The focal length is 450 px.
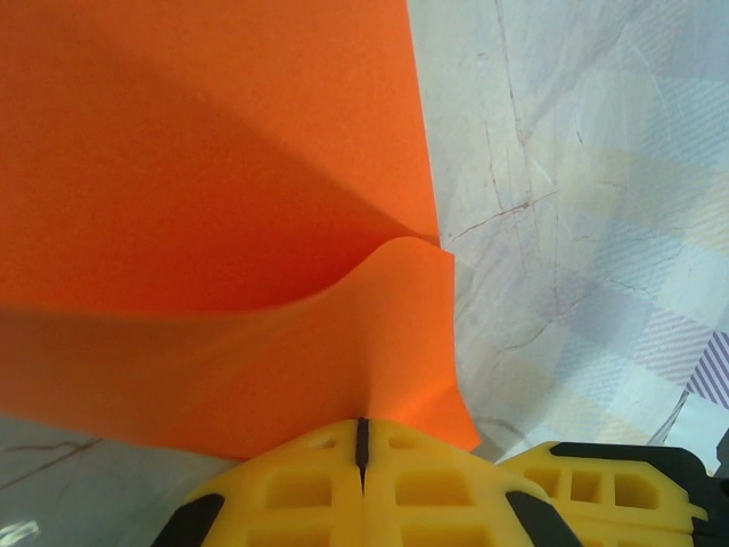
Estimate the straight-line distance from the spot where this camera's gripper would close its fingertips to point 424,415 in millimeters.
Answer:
21

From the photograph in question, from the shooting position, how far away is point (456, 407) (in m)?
0.119

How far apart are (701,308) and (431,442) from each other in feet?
1.238

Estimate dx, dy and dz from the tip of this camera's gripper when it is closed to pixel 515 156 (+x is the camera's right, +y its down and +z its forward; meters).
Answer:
(0.032, -0.060, 0.001)

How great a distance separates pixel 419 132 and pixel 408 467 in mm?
54

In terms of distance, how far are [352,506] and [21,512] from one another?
4.1 cm

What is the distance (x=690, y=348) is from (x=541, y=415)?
32.2cm

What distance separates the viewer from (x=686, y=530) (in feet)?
0.349

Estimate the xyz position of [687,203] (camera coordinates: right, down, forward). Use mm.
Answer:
(148, -32, 198)

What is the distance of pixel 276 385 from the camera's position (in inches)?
2.82

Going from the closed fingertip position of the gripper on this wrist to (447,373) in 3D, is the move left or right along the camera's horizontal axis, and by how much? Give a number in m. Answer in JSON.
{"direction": "right", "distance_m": 0.020}

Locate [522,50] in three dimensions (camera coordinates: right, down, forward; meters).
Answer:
(0.030, -0.041, 0.081)

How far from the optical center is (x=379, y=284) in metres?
0.078

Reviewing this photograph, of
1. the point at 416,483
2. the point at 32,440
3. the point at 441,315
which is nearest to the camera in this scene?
the point at 32,440

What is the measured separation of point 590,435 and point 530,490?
0.770 ft

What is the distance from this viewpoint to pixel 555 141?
0.102 meters

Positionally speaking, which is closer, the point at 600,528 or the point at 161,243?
the point at 161,243

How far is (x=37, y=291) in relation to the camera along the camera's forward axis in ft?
0.149

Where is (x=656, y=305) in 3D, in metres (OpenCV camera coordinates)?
(0.162, 0.017, 0.240)

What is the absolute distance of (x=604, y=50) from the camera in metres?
0.101

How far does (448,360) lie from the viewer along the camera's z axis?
0.343ft

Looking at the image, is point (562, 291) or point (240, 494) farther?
point (562, 291)

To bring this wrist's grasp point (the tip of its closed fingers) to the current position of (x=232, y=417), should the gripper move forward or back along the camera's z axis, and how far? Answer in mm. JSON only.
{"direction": "back", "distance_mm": 24}

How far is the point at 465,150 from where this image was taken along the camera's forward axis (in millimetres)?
82

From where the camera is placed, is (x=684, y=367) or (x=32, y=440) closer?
(x=32, y=440)

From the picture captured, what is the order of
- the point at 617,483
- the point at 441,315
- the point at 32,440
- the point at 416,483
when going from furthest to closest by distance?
1. the point at 617,483
2. the point at 441,315
3. the point at 416,483
4. the point at 32,440

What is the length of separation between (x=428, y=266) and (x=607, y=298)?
12.4 centimetres
